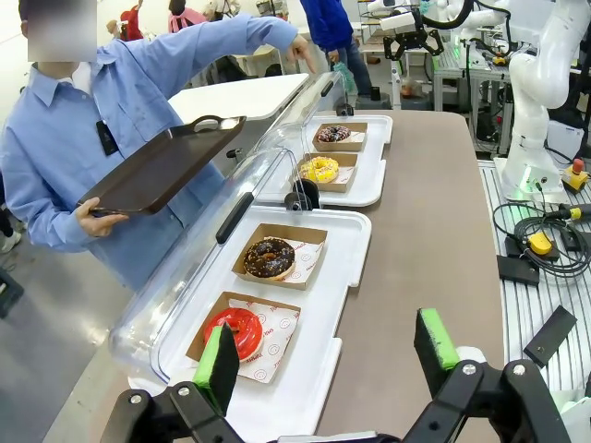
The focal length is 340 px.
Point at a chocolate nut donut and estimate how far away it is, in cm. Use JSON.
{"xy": [270, 258], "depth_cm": 58.9}
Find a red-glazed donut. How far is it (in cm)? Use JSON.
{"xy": [245, 325], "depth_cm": 48.5}
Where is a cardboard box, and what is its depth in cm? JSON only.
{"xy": [310, 239], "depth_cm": 63.3}
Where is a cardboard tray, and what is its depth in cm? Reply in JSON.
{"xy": [290, 233], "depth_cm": 64.5}
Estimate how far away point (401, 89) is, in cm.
243.9
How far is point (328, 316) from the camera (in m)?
0.507
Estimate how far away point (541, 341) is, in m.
0.506
